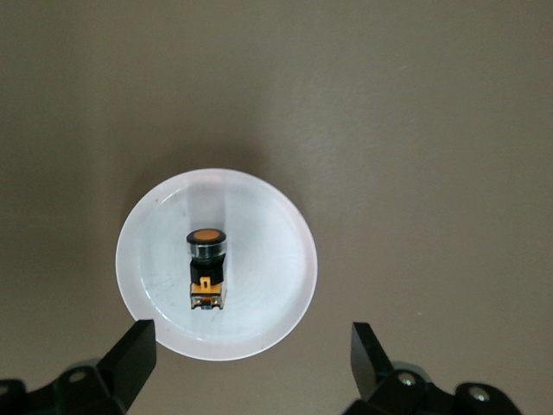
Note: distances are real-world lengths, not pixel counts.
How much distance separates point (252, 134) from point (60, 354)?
0.971ft

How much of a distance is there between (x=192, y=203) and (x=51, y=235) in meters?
0.141

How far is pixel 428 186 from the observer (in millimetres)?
319

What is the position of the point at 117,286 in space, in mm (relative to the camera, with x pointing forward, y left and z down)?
(328, 159, 77)

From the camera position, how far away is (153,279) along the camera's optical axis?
1.058 ft

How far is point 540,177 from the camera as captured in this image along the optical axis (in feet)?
1.050

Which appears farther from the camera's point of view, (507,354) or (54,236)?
(507,354)

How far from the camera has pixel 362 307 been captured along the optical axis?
1.108ft

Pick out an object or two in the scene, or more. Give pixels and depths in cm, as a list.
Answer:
- switch (206,258): 28.5 cm
- plate (269,258): 32.1 cm

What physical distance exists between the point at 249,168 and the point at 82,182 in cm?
15.6

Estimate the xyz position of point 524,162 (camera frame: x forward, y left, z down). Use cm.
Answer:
(31.7, -23.6, -4.4)

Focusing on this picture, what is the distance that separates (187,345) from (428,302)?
24.5cm

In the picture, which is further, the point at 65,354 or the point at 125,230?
the point at 65,354

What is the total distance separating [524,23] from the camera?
296mm

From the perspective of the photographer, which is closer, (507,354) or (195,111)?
(195,111)

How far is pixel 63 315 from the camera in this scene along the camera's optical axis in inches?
13.03

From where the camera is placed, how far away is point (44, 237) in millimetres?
317

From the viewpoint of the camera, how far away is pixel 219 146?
1.008 ft
